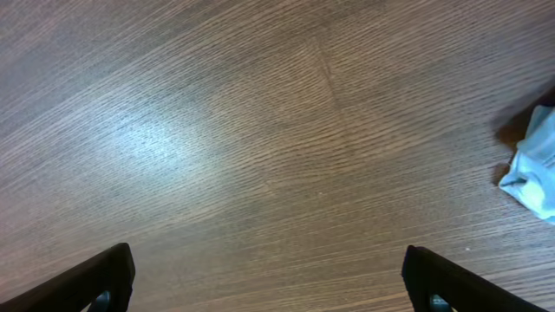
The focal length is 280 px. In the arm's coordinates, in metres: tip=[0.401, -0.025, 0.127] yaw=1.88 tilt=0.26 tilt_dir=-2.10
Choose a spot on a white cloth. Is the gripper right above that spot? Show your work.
White cloth: pixel (529, 181)
Where the gripper would land: (305, 159)
Gap right in the picture ~ 0.150 m
Gap up in the picture ~ -0.004 m
Picture right, in the arm's axes = (cos(yaw), sin(yaw)) = (cos(1.88), sin(1.88)) = (-0.304, 0.953)
Picture up, in the arm's axes = (-sin(yaw), cos(yaw)) = (-0.953, -0.304)
Move = gap right * picture right + gap up * picture up = 0.150 * (-0.304, 0.953) + (-0.004) * (-0.953, -0.304) = (-0.042, 0.144) m
New position = tip + move = (0.401, -0.025) + (-0.042, 0.144) = (0.359, 0.119) m
Length of the move = sqrt((-0.042)**2 + 0.144**2) = 0.150 m
Lined up (within 0.02 m)? 0.150 >= 0.02, so no
